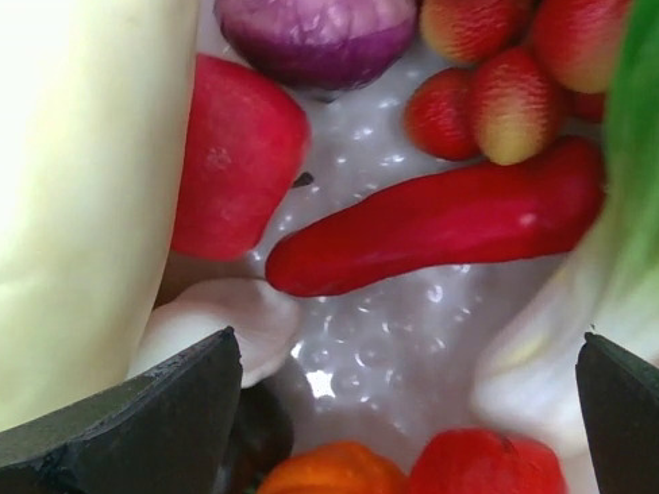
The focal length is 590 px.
jaw tips to the long red pepper at column 485, row 212 forward along the tool axis ... 7.5cm.
fingertip distance (the long white radish at column 39, row 174) ... 9.5cm.
gripper lateral delta to the purple onion ... 3.2cm left.
the long red pepper at column 485, row 212 left-right offset relative to the gripper ... 2.8cm right.
jaw tips to the purple onion forward along the tool axis ... 10.8cm.
